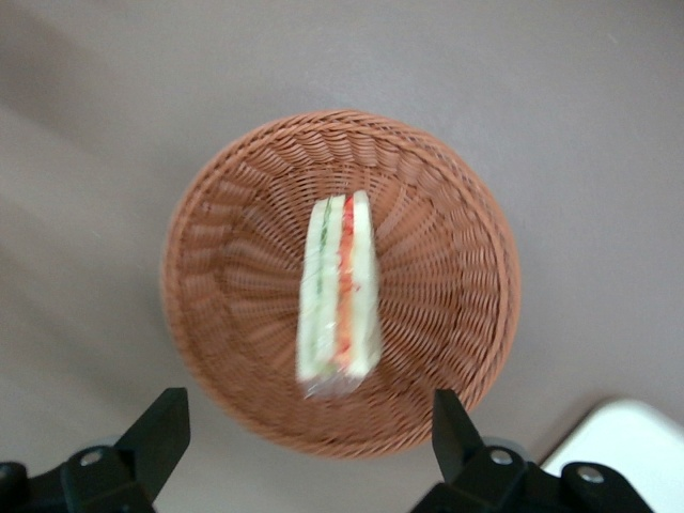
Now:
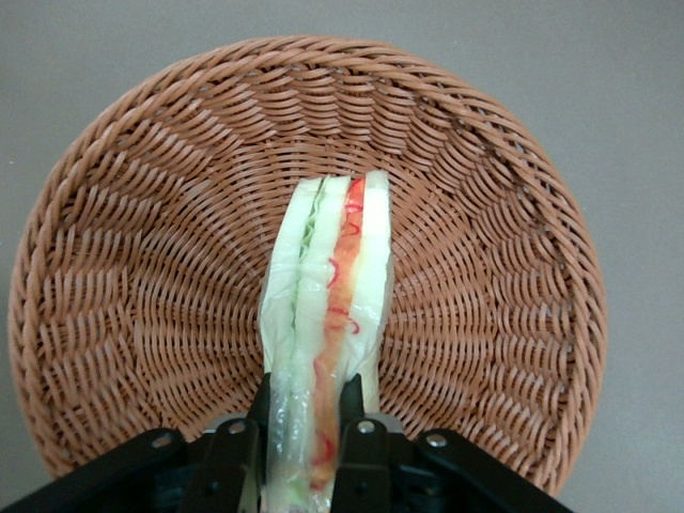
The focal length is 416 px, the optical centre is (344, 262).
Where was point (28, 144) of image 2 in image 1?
[142, 202]
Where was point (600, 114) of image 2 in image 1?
[512, 109]
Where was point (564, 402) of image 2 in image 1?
[498, 309]
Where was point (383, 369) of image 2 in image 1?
[388, 305]
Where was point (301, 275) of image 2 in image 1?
[323, 262]
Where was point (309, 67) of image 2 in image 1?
[304, 132]
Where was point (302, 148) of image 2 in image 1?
[312, 174]
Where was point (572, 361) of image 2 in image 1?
[499, 285]
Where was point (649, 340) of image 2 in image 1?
[572, 259]
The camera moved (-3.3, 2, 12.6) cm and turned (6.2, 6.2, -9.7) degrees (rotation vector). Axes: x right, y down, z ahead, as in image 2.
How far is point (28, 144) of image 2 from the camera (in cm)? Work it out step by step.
Match in image 1: (142, 202)
Lens distortion: small
With the camera's turn undone = (142, 202) rotated by (-6.2, -6.2, 9.7) degrees = (97, 207)
Shift in x = 97 - 28 = 69 px
Pixels from centre = 97 - 344 = -247 px
Depth = (focal length * move right - pixels from centre * move ahead) / shift = (416 * (-3.3) - (-247) * 12.6) / 69 = (-1372.8 - (-3112.2)) / 69 = 1739.4 / 69 = 25.2 cm
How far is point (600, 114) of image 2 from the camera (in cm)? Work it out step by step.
Match in image 1: (512, 109)
Lens distortion: small
With the camera's turn undone = (512, 109) rotated by (-6.2, -6.2, 9.7) degrees = (476, 187)
Shift in x = 476 - 600 = -124 px
Pixels from centre = 476 - 344 = 132 px
Depth = (focal length * move right - pixels from centre * move ahead) / shift = (416 * (-3.3) - 132 * 12.6) / (-124) = (-1372.8 - 1663.2) / (-124) = -3036 / (-124) = 24.5 cm
